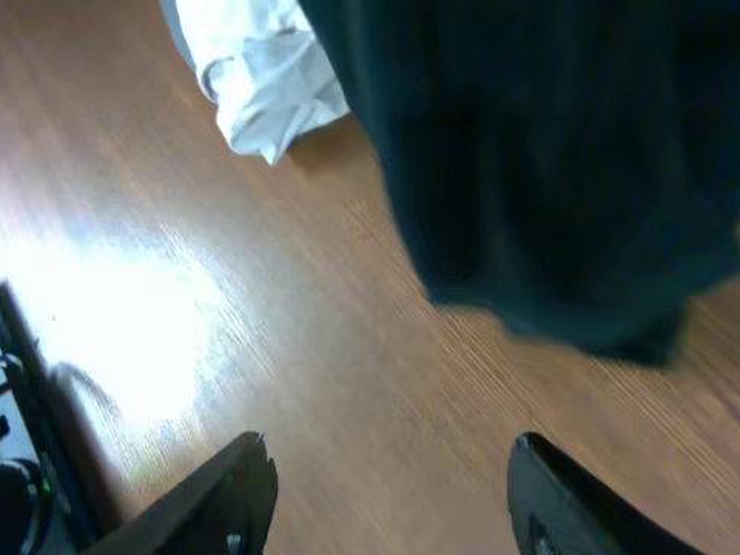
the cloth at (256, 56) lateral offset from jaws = left: 8.1 cm
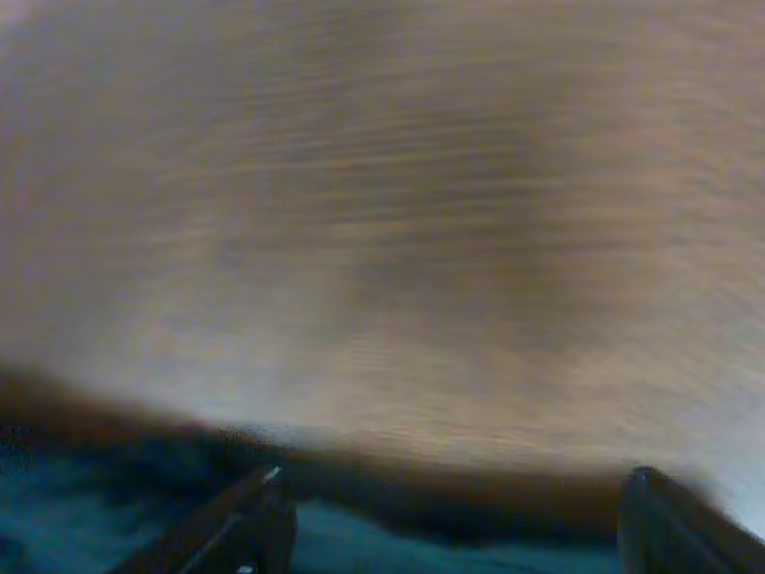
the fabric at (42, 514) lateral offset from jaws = left: 16.5 cm
